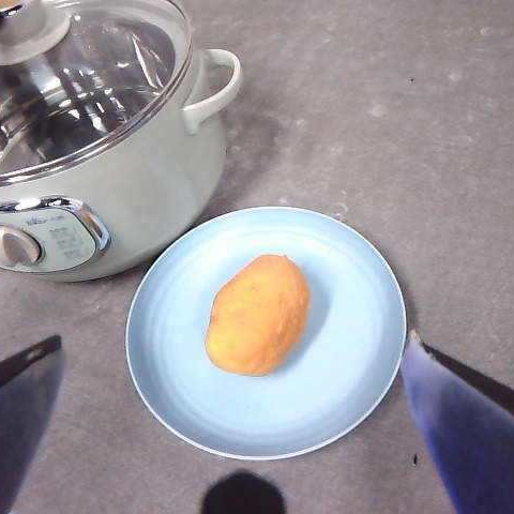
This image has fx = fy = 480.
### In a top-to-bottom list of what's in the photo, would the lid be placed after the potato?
no

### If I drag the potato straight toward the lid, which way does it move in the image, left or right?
left

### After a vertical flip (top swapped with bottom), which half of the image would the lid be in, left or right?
left

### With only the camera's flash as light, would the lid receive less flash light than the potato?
yes

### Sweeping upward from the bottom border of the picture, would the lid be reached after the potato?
yes

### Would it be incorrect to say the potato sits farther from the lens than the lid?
yes

